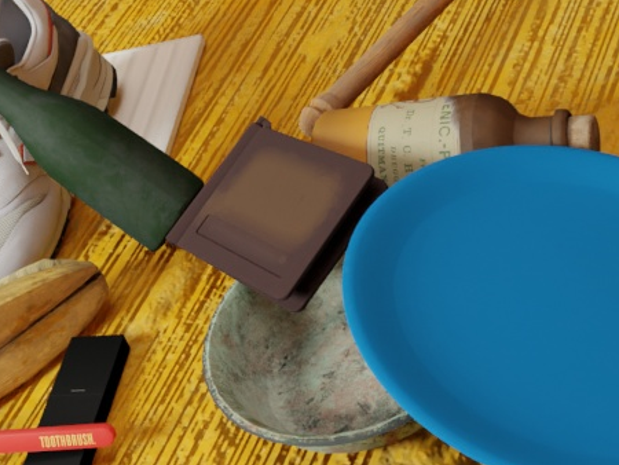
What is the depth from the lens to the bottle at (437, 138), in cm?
71.3
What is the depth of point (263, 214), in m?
0.685
